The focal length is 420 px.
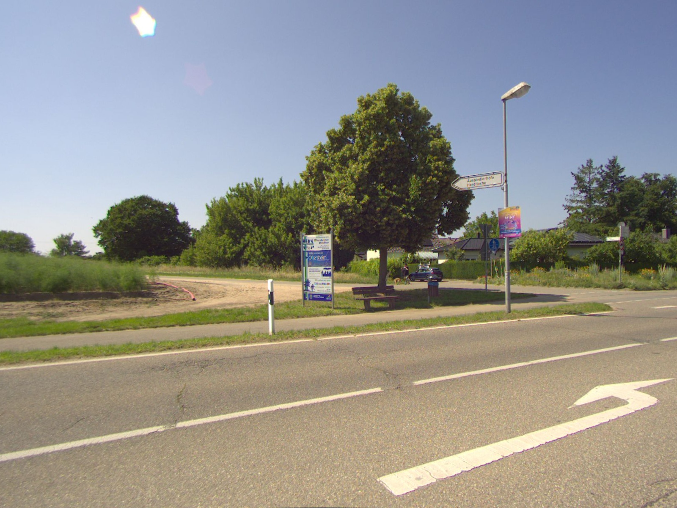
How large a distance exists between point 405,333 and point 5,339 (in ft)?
27.4

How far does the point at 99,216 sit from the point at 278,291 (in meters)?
65.9

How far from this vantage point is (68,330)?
10.0m

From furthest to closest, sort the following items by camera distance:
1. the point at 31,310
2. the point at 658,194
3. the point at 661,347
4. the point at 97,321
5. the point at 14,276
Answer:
1. the point at 658,194
2. the point at 14,276
3. the point at 31,310
4. the point at 97,321
5. the point at 661,347

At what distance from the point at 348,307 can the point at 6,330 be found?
9.66 m

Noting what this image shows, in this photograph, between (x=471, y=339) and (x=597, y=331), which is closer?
(x=471, y=339)

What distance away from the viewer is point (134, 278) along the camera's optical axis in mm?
18092

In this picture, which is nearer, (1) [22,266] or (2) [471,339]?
(2) [471,339]

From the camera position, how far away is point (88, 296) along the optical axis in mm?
16641

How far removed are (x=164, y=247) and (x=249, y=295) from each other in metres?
66.9

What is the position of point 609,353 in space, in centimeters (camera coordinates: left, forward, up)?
(-428, 673, -152)

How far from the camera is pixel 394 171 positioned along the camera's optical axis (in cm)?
1902

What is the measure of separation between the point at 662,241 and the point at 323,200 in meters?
41.6

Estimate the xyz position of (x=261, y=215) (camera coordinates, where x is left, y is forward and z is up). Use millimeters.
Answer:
(10601, 56696, 5057)

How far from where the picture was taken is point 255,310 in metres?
13.3

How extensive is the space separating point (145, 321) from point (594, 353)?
10.4 metres

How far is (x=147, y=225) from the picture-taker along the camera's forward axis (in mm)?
73560

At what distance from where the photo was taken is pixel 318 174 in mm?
20085

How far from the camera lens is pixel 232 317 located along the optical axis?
41.1ft

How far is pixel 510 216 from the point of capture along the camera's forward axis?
1230 centimetres

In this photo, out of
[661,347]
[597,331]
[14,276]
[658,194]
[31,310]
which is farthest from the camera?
[658,194]

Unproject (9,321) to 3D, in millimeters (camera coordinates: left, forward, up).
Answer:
(9007, 11105, -1787)

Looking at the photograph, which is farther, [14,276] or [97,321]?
[14,276]
